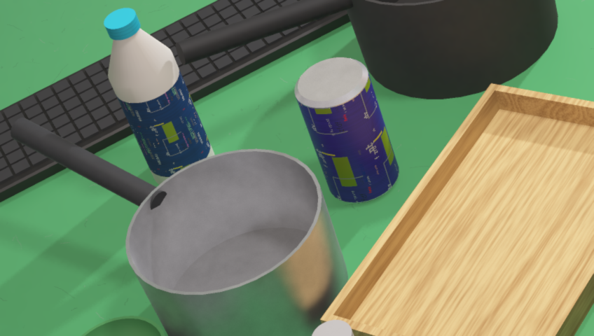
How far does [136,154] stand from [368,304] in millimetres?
351

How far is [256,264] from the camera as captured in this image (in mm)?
1424

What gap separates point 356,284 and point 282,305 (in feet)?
0.243

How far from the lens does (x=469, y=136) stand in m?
1.452

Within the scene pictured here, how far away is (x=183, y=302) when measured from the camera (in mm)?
1294

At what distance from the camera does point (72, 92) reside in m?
1.674

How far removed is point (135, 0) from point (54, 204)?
32.4 centimetres

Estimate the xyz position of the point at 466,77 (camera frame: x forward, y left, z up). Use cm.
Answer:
(150.5, -15.7, 8.4)

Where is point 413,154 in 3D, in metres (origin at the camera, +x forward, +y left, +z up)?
(1.480, -0.107, 0.012)

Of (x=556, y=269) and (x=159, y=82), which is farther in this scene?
(x=159, y=82)

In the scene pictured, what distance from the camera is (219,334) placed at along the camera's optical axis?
4.306 ft

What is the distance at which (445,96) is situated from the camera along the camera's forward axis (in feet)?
5.000

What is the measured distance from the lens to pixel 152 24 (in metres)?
1.757

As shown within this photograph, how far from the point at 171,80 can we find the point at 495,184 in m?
0.308

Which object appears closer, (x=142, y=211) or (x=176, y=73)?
(x=142, y=211)

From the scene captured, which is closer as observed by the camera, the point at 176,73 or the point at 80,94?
the point at 176,73

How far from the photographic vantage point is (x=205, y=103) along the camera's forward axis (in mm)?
1626
